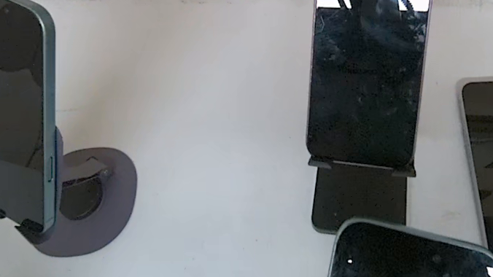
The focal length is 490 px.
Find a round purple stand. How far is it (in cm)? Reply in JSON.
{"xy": [100, 219], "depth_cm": 37.8}
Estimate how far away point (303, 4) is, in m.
0.485
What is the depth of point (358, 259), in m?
0.208
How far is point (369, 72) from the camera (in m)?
0.308
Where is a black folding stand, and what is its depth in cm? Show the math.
Pixel: (356, 195)
Endpoints: (313, 199), (406, 199)
Span in the image = 406 − 313 = 93 px
Physical span ≈ 7.0 cm
Depth = focal length × physical span ÷ span in the image = 490 × 7.0 ÷ 93 = 36.9 cm
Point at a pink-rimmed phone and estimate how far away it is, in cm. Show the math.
Pixel: (371, 49)
Endpoints: (312, 38), (424, 49)
Span in the image = √((424 − 312)² + (49 − 38)²) = 113 px
Physical span ≈ 6.9 cm
Depth = focal length × physical span ÷ span in the image = 490 × 6.9 ÷ 113 = 29.9 cm
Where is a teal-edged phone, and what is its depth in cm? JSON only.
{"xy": [6, 100], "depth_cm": 29.3}
